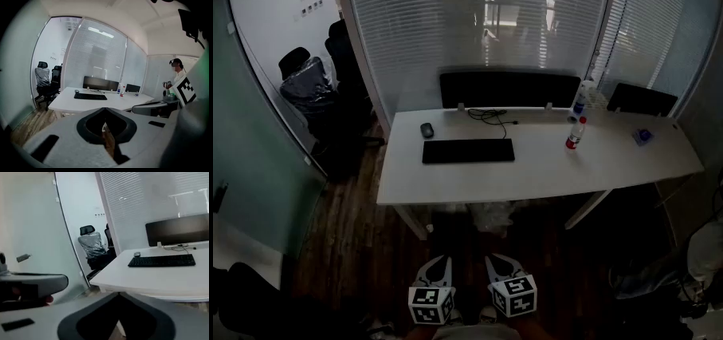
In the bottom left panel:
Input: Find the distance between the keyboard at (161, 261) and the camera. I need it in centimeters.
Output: about 56.9 cm
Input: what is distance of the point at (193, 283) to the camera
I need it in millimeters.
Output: about 328 mm
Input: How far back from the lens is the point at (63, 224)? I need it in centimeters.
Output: about 162.5 cm
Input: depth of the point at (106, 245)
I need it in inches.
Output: about 104.3 in
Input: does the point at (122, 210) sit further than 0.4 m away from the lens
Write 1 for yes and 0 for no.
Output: 1
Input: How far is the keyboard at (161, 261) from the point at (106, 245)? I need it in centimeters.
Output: about 212.6 cm
